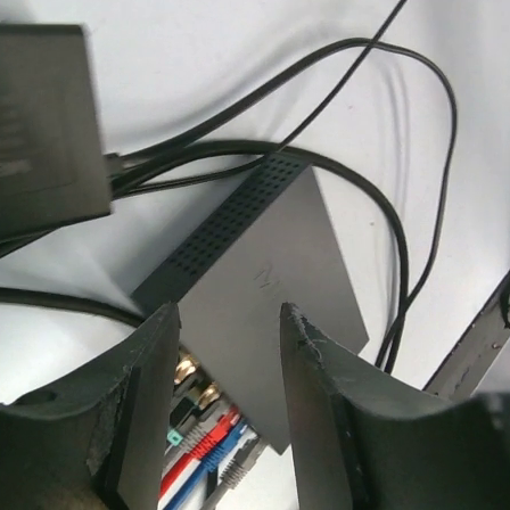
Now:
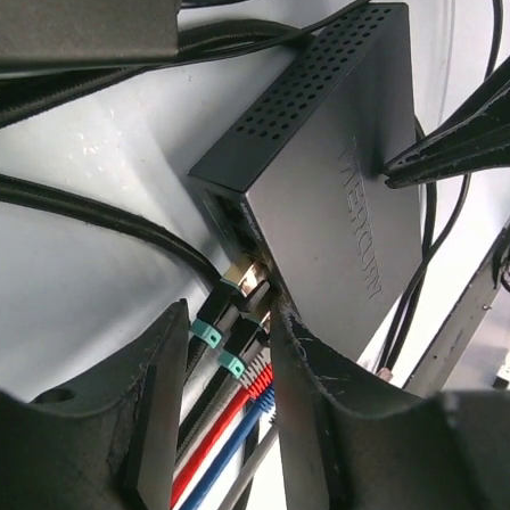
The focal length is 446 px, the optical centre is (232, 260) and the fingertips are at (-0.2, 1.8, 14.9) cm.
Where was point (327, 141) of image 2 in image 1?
[244, 264]
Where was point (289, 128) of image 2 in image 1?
[206, 263]
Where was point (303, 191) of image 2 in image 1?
[225, 302]
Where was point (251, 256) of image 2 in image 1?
[183, 351]
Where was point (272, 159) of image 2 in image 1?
[191, 284]
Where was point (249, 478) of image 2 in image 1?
out of view
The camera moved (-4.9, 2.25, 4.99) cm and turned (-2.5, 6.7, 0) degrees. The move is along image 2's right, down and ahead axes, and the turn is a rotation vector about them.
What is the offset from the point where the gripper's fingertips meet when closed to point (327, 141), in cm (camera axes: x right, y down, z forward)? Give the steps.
Same point in image 1: (244, 264)
Lens distortion: small
Corrected for the turn = (244, 264) rotated by (2.5, -6.7, 0) degrees = (192, 244)
Parallax in x = 192 - 327 = -135 px
Pixels from centre = 192 - 232 = -40 px
Depth = (focal length * move right - pixels from centre * move ahead) / parallax = (446 * (-4.9) - (-40) * 4.99) / (-135) = (-2185.4 - (-199.6)) / (-135) = -1985.8 / (-135) = 14.7 cm
Right of the camera = (x - centre x) * depth / focal length = (327 - 232) * 14.7 / 446 = 3.1 cm
Down from the camera = (y - centre y) * depth / focal length = (141 - 260) * 14.7 / 446 = -3.9 cm
Offset = (right, down, depth) - fingertips = (3.1, -3.9, 14.7) - (-0.2, 1.8, 14.9) = (3.3, -5.7, -0.2) cm
Between the fingers? no
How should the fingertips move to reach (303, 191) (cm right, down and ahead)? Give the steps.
Same point in image 1: (225, 302)
Lens distortion: small
Corrected for the turn = (225, 302) rotated by (2.5, -6.7, 0) degrees = (173, 283)
Parallax in x = 173 - 303 = -130 px
Pixels from centre = 173 - 232 = -59 px
Depth = (focal length * move right - pixels from centre * move ahead) / parallax = (446 * (-4.9) - (-59) * 4.99) / (-130) = (-2185.4 - (-294.41)) / (-130) = -1890.99 / (-130) = 14.5 cm
Right of the camera = (x - centre x) * depth / focal length = (303 - 232) * 14.5 / 446 = 2.3 cm
Down from the camera = (y - centre y) * depth / focal length = (191 - 260) * 14.5 / 446 = -2.2 cm
Offset = (right, down, depth) - fingertips = (2.3, -2.2, 14.5) - (-0.2, 1.8, 14.9) = (2.5, -4.0, -0.4) cm
Between the fingers? no
